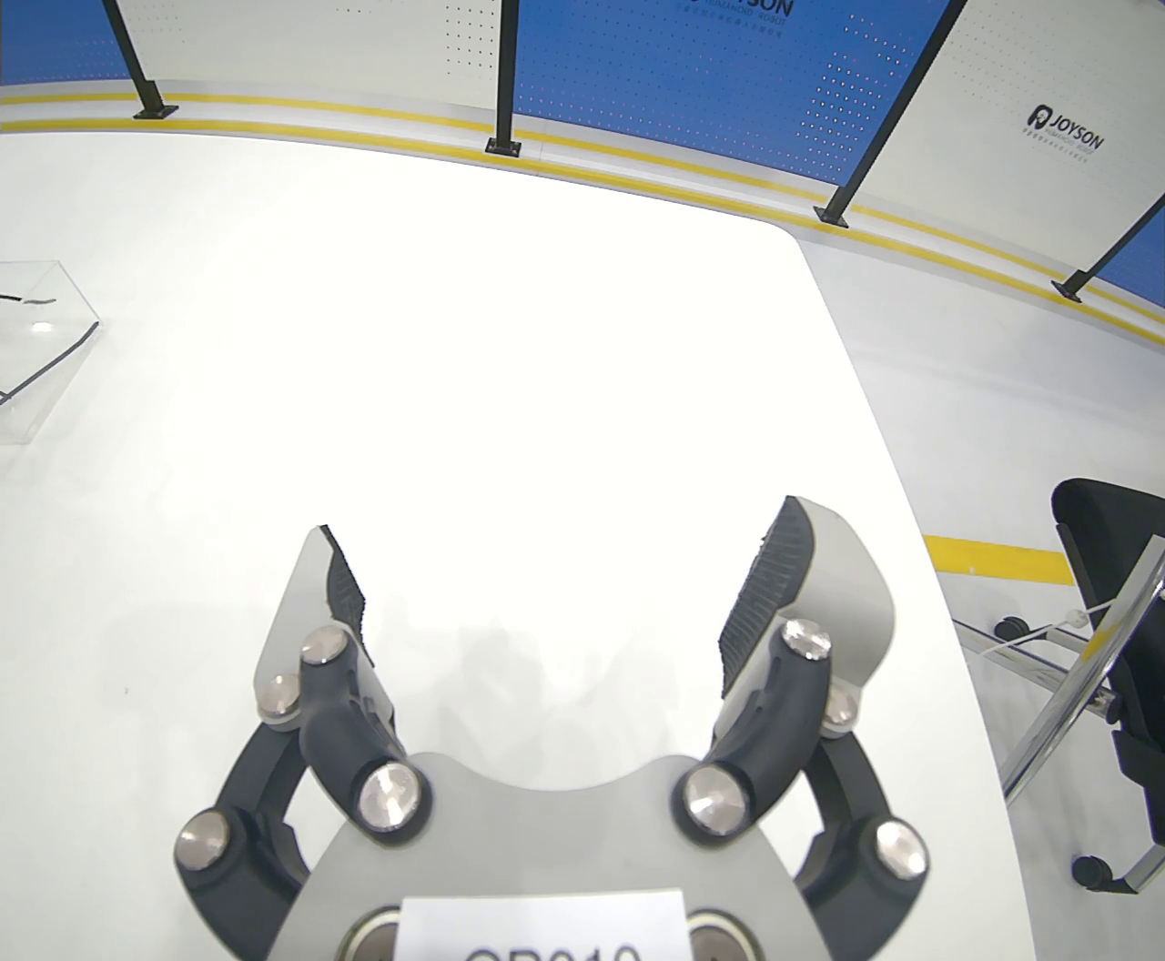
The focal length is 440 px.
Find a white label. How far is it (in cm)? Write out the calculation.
Location: (637, 925)
Edges: (400, 925), (685, 925)
Apparent size = 685 - 400 = 285 px
Actual size ≈ 3.2 cm
Distance from the camera = focal length × actual size / apparent size = 440 × 3.2 / 285 = 4.9 cm
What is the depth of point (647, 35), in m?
1.42
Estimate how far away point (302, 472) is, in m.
0.22
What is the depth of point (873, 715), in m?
0.19
